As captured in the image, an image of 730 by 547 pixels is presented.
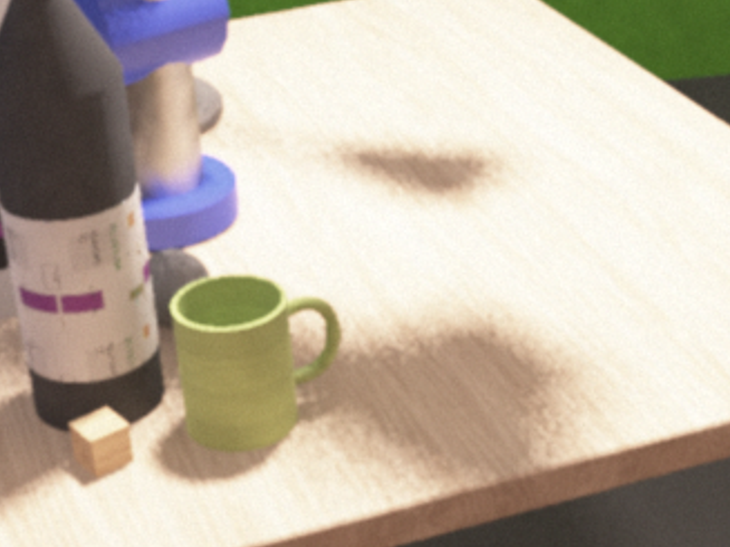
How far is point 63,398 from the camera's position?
1077mm

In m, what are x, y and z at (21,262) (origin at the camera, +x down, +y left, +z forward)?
(-0.007, 0.215, 1.040)

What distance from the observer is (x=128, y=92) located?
1.276m

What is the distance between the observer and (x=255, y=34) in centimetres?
174.2

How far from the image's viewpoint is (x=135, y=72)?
49.35 inches

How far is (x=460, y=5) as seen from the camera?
178.4 cm

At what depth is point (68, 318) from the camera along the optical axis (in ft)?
3.432

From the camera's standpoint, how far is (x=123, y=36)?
1227mm

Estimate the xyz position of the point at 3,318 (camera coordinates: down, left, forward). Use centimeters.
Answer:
(3.3, 26.8, 123.1)

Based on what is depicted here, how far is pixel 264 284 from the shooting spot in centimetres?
107.4

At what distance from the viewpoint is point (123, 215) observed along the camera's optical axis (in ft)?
3.397
